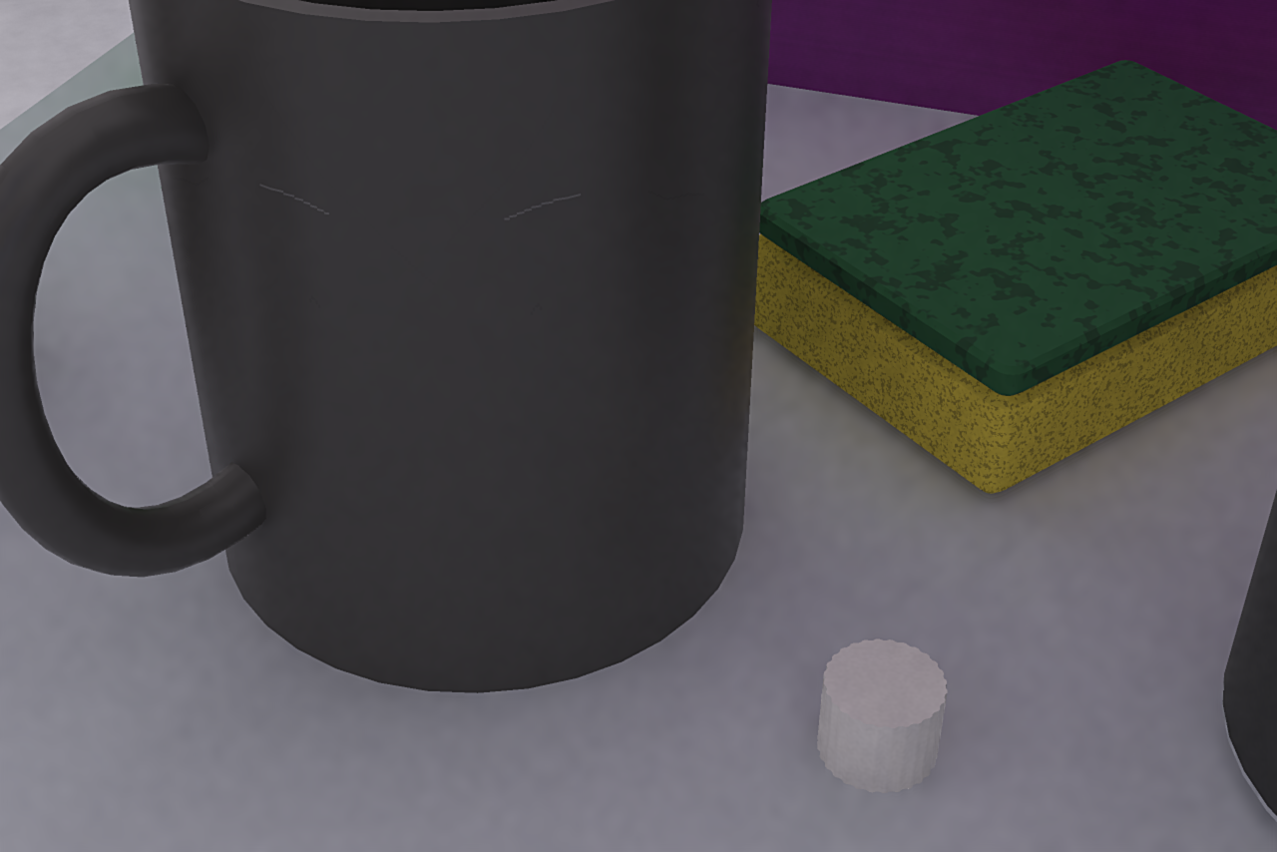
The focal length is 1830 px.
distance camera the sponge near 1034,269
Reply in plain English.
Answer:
Close to 12.5 in.
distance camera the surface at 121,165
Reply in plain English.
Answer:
Close to 8.8 in.
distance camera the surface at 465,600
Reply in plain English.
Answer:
Close to 10.4 in.
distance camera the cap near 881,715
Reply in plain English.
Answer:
Close to 10.0 in.
